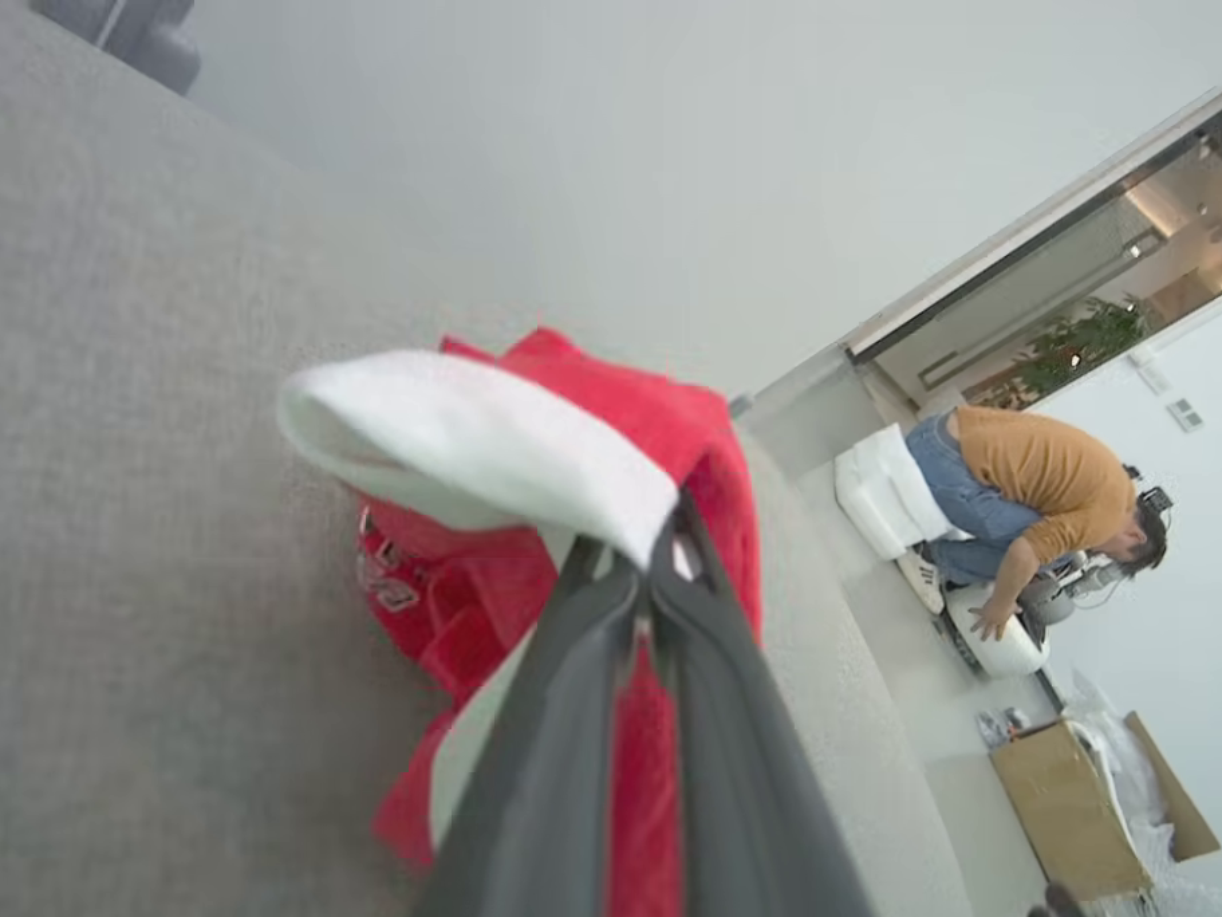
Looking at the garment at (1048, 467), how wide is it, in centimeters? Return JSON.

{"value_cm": 31.8}

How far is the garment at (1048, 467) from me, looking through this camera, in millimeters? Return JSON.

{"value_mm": 2022}

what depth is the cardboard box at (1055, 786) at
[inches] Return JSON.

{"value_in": 72.6}

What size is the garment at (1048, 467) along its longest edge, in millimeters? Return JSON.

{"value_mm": 544}

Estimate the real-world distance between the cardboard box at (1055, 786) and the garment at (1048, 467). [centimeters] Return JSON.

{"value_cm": 94.3}

